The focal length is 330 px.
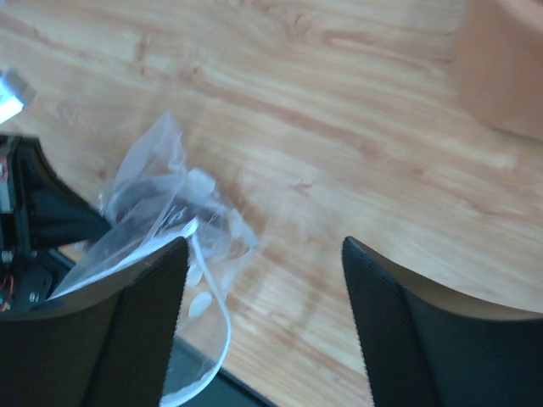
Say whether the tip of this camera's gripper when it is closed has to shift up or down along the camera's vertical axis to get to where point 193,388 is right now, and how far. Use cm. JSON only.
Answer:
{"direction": "down", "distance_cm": 12.5}

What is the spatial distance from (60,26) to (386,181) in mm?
505

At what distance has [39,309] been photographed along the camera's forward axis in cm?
7.1

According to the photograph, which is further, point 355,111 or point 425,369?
point 355,111

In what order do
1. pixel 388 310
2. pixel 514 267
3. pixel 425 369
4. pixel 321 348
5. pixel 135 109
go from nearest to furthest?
pixel 425 369 < pixel 388 310 < pixel 514 267 < pixel 321 348 < pixel 135 109

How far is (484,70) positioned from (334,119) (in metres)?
0.139

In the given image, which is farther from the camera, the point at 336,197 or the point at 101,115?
the point at 101,115

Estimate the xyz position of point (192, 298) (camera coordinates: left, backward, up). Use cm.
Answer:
(8.2, -35.6, -10.4)

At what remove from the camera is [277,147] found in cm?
34.5

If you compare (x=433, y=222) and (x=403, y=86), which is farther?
(x=403, y=86)

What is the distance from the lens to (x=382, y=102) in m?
0.315

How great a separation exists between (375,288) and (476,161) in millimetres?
239

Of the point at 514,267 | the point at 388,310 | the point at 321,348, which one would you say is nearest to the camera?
the point at 388,310

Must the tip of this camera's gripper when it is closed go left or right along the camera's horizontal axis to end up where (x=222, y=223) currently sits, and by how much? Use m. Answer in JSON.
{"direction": "left", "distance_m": 0.042}

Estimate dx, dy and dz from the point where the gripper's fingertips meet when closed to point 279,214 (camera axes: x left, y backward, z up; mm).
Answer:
(-13, -187, 8)

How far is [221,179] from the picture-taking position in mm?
361

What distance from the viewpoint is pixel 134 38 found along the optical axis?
16.78 inches

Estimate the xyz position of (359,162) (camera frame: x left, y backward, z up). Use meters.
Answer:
(-0.088, -0.316, 0.038)

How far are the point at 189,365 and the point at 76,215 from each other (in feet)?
0.629

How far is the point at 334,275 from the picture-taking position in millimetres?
311

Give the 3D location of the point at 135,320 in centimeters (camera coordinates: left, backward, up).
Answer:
(3.7, -9.0, -3.3)

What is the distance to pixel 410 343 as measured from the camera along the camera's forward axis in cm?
8.1

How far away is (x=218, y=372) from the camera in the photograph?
0.338m

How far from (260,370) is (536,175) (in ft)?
0.989

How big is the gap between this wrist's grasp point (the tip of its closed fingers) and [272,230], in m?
0.187

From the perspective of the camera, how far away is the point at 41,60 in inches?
18.85

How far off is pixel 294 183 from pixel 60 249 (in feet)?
1.056
